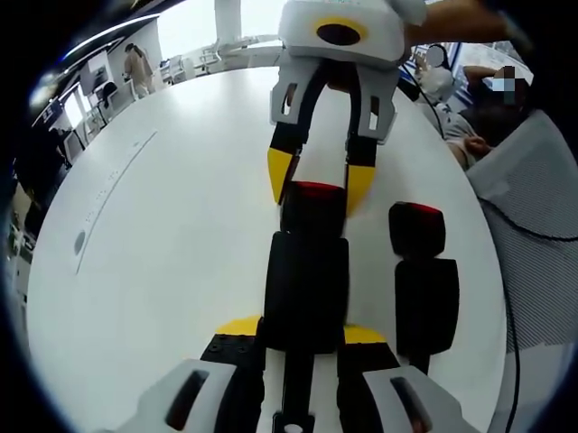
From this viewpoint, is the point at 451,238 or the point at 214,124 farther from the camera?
the point at 214,124

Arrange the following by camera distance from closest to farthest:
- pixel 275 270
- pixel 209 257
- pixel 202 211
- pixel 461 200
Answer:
pixel 275 270 < pixel 209 257 < pixel 202 211 < pixel 461 200

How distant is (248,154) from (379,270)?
184 millimetres

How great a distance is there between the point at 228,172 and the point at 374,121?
24.6 cm

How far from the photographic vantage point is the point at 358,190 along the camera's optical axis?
0.162 meters

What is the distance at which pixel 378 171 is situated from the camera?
0.655 feet

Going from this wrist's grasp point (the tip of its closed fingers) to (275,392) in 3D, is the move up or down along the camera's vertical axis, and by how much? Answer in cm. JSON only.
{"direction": "down", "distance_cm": 5.5}

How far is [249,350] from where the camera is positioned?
0.069 m

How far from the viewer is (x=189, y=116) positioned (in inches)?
10.52

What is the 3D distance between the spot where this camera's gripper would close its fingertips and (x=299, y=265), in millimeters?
38

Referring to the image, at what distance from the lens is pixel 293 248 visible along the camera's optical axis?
116 mm

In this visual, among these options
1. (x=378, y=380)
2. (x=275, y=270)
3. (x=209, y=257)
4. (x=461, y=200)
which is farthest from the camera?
(x=461, y=200)

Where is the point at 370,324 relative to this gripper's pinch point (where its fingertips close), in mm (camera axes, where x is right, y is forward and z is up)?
(50, 8, -11)

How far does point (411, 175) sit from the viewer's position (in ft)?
0.663

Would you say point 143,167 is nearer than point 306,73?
No

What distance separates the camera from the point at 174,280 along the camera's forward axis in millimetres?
132

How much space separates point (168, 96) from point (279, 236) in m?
0.599

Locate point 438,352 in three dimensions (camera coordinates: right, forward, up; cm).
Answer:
(10.3, 9.1, -8.9)

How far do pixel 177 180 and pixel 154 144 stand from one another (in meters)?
0.139

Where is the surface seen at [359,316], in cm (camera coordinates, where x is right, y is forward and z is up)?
(4.5, 12.6, -6.3)

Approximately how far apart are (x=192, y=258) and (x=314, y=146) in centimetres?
18.1

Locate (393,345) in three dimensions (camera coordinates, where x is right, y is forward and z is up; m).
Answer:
(0.072, 0.113, -0.087)

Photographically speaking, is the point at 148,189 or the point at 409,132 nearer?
the point at 148,189

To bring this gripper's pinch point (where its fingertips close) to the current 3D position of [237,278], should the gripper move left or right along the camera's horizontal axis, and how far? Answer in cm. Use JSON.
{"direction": "left", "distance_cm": 5.0}

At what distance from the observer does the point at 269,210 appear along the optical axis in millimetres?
168

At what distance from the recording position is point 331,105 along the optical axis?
28.0 cm

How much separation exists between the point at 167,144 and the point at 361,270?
0.315m
